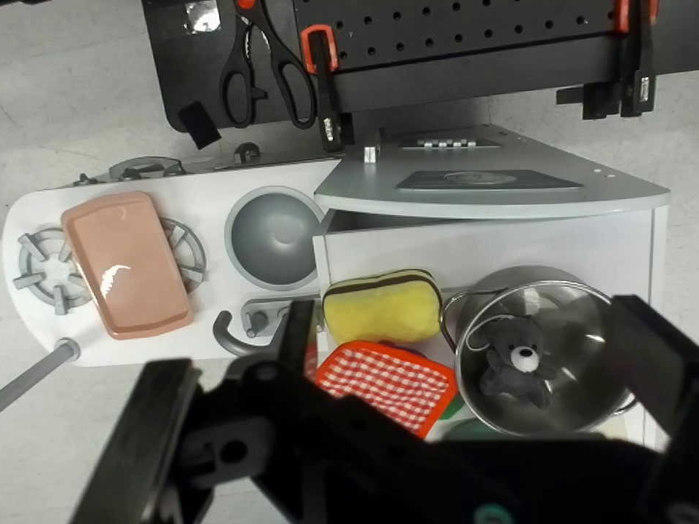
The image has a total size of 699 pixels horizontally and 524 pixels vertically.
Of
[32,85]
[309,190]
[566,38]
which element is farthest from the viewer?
[32,85]

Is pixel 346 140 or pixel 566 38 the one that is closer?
pixel 566 38

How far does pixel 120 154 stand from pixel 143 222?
590 millimetres

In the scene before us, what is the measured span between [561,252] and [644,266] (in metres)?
0.059

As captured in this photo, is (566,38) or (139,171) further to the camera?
(139,171)

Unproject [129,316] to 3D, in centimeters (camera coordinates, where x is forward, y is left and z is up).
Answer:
(86.8, 35.2, -8.8)

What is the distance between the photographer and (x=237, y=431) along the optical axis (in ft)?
0.333

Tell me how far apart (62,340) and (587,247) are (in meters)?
0.865

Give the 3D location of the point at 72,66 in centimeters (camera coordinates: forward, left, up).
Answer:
(126.6, 64.3, 45.5)

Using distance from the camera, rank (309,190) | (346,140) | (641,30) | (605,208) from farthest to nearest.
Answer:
1. (309,190)
2. (346,140)
3. (641,30)
4. (605,208)

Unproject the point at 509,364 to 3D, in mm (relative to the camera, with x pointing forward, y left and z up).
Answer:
(384, -116, -74)

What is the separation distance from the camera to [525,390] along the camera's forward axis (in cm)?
38.8

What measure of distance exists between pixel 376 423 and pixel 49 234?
35.87 inches

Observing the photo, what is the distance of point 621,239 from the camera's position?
0.381m

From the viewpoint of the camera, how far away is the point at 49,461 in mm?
1625

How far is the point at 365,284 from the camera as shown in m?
0.387

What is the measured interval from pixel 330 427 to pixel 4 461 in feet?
6.402

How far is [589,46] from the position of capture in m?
0.459

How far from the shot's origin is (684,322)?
1238 mm

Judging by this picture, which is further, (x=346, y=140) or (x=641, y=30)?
(x=346, y=140)

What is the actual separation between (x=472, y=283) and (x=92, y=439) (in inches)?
60.21

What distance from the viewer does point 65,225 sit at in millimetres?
824

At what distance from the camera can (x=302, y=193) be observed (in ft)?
2.646
